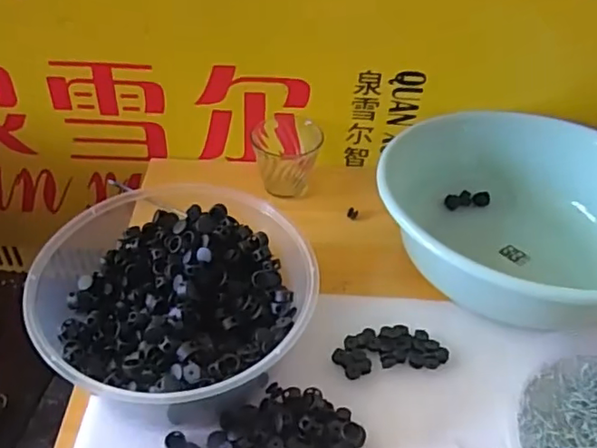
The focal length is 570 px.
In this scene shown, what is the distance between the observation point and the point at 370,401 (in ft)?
1.694

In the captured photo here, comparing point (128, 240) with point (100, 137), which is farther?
point (100, 137)

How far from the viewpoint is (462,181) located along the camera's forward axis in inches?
28.75

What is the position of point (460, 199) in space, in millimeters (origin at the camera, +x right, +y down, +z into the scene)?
(205, -32, 739)

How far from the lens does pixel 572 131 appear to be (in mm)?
665

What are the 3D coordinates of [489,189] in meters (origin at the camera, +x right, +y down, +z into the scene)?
(0.239, -0.044, 0.733)

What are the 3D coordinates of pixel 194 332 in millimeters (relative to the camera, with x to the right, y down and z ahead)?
(-95, 99, 516)

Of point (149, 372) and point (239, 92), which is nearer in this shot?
point (149, 372)

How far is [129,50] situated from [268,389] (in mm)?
447

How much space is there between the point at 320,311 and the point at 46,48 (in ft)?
1.579

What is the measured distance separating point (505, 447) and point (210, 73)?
52.4 centimetres

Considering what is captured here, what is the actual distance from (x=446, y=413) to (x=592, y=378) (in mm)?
141

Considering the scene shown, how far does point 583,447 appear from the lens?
486mm

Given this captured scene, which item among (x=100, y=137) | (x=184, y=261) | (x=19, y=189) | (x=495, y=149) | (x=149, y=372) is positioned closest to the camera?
(x=149, y=372)

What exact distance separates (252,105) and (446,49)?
0.248 metres

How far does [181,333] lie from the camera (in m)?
0.502

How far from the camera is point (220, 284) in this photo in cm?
55.1

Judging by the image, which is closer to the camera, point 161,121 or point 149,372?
point 149,372

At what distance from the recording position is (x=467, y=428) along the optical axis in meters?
0.505

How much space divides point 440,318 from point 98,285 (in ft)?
1.128

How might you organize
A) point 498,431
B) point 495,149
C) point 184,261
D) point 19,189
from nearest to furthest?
point 498,431
point 184,261
point 495,149
point 19,189

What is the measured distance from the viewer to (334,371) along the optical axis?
53.7cm

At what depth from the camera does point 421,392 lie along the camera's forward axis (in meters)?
0.530
